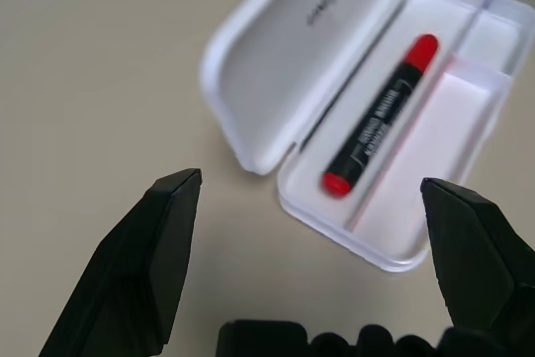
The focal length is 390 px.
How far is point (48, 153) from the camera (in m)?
0.24
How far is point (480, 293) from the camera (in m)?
0.09
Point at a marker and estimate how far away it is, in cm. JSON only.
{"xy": [350, 161], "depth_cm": 20.7}
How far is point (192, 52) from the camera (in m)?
0.26
